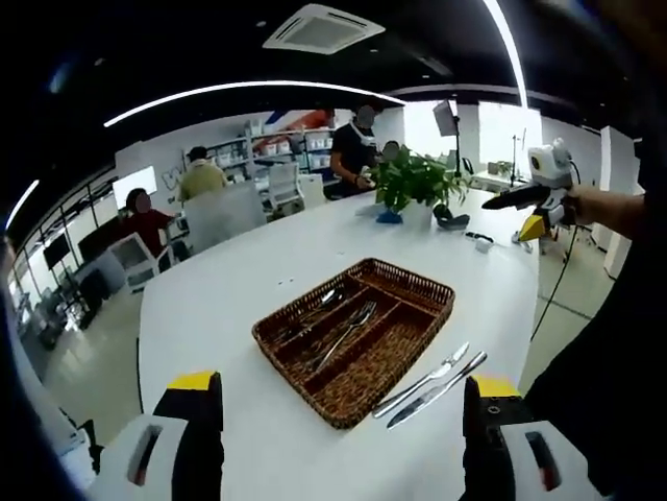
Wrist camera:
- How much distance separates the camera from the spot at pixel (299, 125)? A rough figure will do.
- 4.41m
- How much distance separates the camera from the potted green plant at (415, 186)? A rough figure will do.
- 0.73m
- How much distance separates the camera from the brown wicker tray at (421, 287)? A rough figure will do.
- 0.49m
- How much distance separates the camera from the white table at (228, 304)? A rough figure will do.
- 0.54m
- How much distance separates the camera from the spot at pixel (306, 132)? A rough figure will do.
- 4.47m
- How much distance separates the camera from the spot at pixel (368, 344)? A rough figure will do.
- 0.38m
